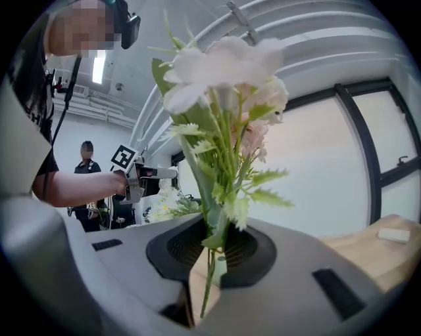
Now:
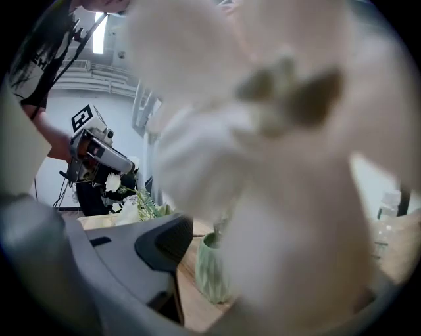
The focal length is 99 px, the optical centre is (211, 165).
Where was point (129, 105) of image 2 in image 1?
[125, 134]
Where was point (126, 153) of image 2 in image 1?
hidden
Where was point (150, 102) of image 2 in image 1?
[148, 138]
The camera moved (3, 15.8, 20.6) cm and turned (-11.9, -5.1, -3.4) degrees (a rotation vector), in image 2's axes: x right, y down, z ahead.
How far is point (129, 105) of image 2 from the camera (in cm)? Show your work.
In image 1: (125, 134)
Lens distortion: too large to triangulate
Estimated depth ~ 186.1 cm
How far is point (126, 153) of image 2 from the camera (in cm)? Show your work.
In image 1: hidden, so can't triangulate
Estimated depth ~ 192.1 cm
